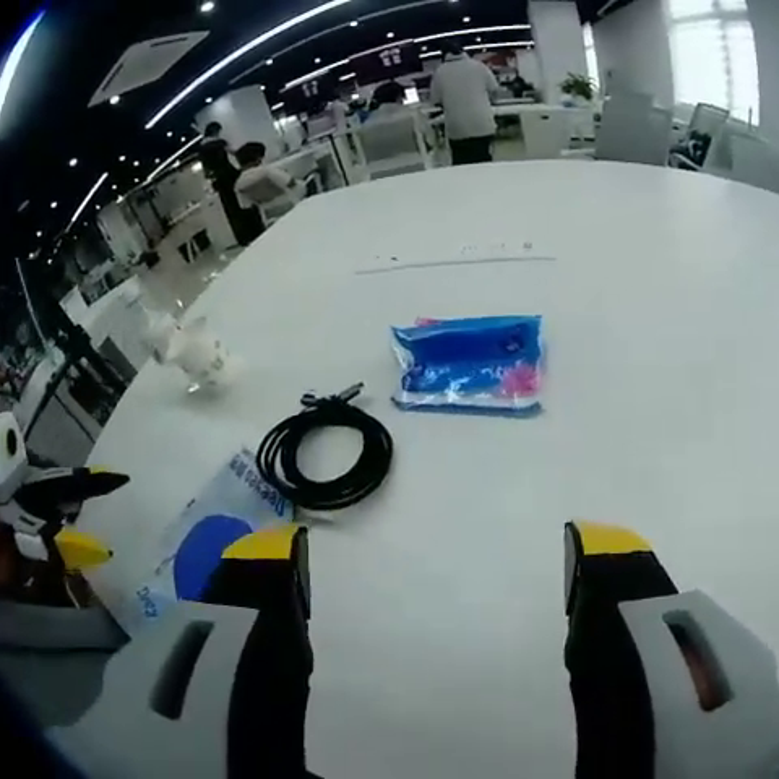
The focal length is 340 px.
The real-world length of the blue-and-white package at x=481, y=364 comes to approximately 12 centimetres.
Edge to edge, the blue-and-white package at x=481, y=364 spans 8 centimetres.
From the viewpoint of this photo, the blue-and-white package at x=481, y=364 is 29 centimetres away.
